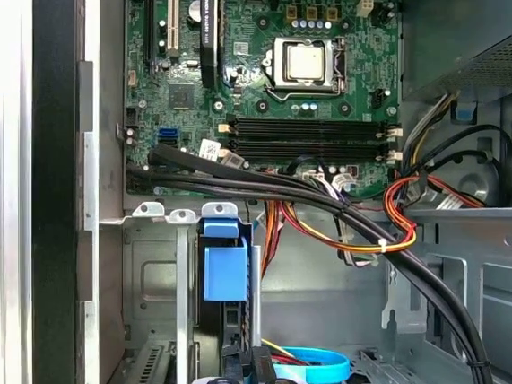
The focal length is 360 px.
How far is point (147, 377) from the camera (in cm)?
25.0
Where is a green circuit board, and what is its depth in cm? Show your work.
Location: (156, 102)
Edge pixels: (126, 82), (397, 82)
Apparent span = 397 − 126 = 271 px
Actual span ≈ 24.3 cm
Distance = focal length × actual span / apparent span = 360 × 24.3 / 271 = 32.3 cm
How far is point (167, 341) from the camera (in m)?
0.320
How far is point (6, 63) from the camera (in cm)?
31.8
